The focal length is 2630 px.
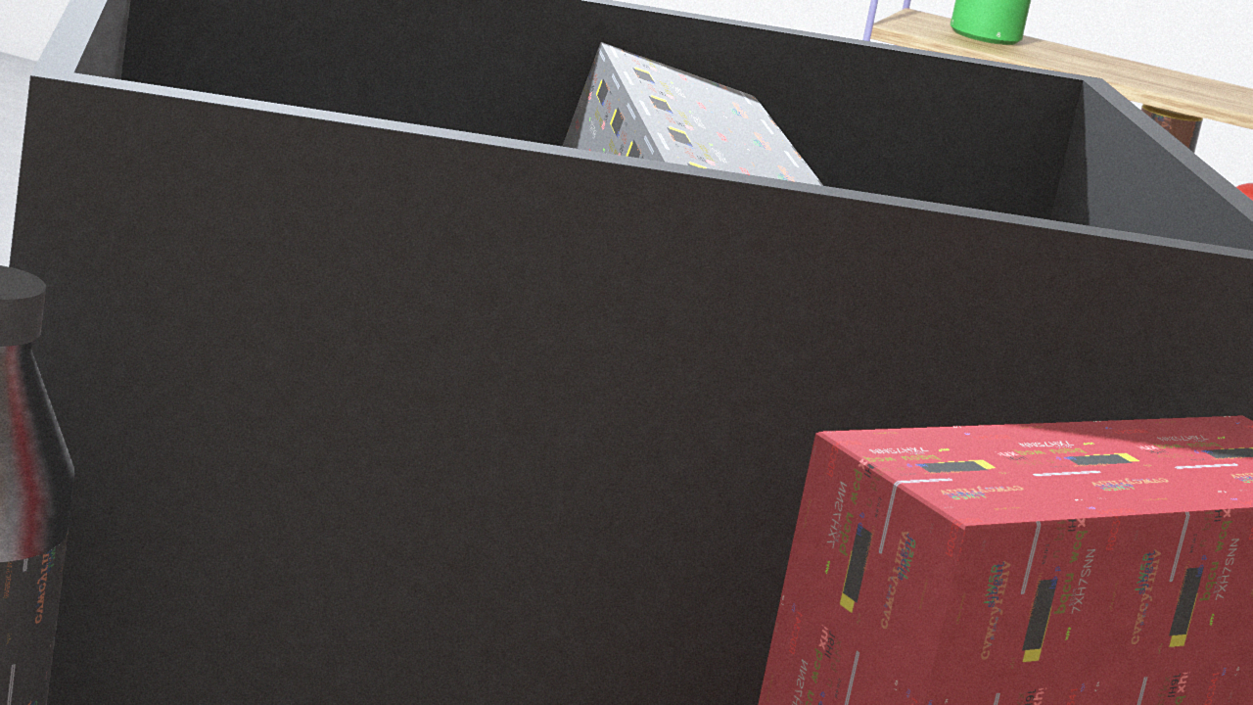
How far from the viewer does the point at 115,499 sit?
75.6 centimetres

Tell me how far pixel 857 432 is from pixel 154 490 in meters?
0.210

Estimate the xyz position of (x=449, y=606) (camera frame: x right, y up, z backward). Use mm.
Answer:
(-52, -75, -777)

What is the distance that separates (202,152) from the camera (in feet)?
2.382

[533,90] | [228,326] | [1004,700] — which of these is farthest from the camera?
[533,90]

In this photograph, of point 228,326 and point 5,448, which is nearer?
point 5,448

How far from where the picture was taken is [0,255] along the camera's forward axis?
3529 millimetres

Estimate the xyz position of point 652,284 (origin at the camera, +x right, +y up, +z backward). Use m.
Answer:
(0.007, 0.019, -0.751)

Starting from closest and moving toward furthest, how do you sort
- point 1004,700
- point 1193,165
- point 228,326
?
1. point 1004,700
2. point 228,326
3. point 1193,165

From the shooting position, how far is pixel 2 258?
3.515 meters

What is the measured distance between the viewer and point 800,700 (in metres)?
0.684

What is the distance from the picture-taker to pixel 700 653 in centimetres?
79.0

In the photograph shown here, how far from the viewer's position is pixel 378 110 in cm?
98.1

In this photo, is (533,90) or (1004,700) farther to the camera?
(533,90)

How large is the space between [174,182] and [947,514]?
0.785 feet

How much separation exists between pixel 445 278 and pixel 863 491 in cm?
15.0

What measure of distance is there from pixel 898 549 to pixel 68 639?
26.2 cm

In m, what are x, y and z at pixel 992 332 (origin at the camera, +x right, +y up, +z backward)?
(0.107, 0.006, -0.766)

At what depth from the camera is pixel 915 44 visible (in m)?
2.771

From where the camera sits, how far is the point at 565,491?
2.522 ft

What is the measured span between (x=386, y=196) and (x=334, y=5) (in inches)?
9.84

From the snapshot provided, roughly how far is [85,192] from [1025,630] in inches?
11.15

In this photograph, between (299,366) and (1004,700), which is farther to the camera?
(299,366)
